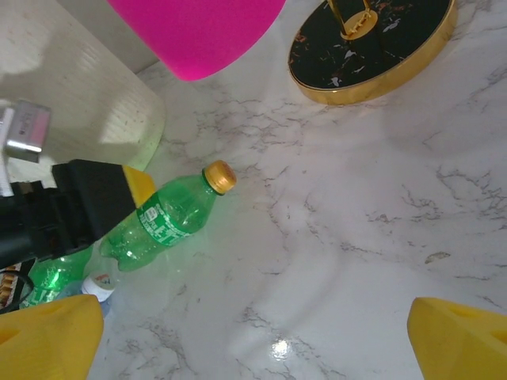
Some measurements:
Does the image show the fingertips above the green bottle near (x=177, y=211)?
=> no
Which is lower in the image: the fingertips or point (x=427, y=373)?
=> point (x=427, y=373)
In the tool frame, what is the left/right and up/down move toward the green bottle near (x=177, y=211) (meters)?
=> left 0.07, then down 0.06
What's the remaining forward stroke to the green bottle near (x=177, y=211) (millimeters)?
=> 184
